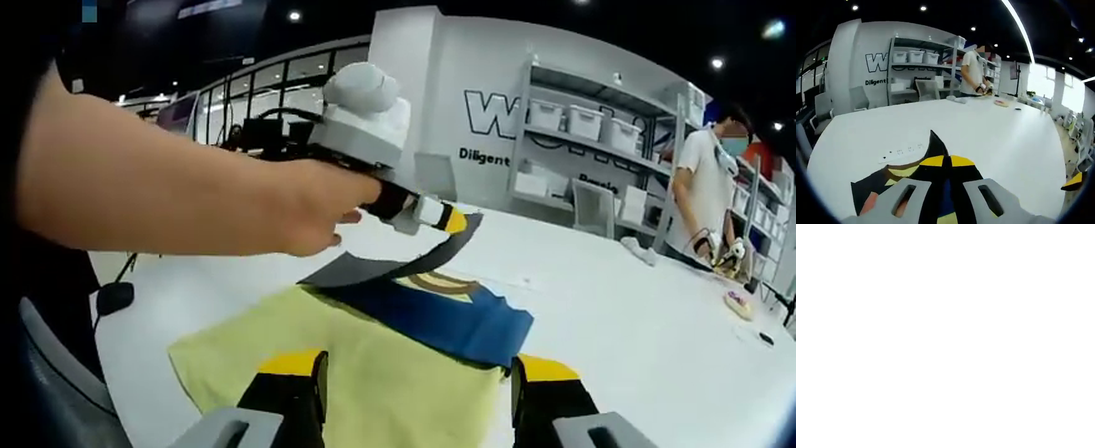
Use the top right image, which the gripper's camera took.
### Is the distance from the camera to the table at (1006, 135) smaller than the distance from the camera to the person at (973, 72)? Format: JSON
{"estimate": true}

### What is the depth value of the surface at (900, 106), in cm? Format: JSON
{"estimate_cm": 76.0}

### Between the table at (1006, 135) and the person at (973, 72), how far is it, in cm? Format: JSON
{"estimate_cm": 108.0}

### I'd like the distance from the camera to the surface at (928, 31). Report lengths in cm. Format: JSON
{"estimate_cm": 207.1}

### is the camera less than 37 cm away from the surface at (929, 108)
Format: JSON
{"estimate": false}

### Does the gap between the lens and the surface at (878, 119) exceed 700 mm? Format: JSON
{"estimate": false}

